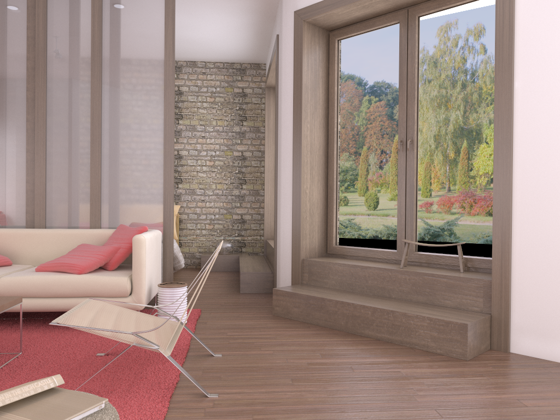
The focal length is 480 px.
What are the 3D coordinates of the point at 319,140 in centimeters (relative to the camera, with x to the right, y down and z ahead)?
(39, -69, 483)

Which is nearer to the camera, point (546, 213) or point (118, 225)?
point (546, 213)

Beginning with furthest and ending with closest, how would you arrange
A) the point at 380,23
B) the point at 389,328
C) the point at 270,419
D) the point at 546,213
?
the point at 380,23
the point at 389,328
the point at 546,213
the point at 270,419

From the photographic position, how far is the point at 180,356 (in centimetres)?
311

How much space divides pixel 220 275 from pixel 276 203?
1950mm

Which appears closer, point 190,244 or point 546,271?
point 546,271

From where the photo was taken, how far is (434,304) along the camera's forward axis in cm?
371

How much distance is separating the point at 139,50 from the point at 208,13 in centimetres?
133

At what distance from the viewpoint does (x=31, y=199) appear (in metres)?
4.75

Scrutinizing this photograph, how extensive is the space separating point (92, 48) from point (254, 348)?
10.8 feet

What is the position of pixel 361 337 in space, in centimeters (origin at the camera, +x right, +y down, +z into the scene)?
(62, 96, 366)

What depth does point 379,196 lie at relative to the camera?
14.7 ft

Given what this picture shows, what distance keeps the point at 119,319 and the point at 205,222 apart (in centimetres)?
484

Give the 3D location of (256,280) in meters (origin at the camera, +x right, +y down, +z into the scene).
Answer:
(-0.26, 0.79, 5.47)

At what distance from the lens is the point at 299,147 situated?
4661mm

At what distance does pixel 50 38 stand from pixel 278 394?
13.4 ft

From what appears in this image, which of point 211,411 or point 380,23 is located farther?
point 380,23

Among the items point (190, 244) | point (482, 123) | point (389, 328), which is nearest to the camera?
point (389, 328)

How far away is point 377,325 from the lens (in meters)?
3.61

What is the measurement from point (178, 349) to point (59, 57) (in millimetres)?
3203

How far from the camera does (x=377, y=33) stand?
451cm

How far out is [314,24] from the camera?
4738mm

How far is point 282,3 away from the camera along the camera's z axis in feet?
16.3
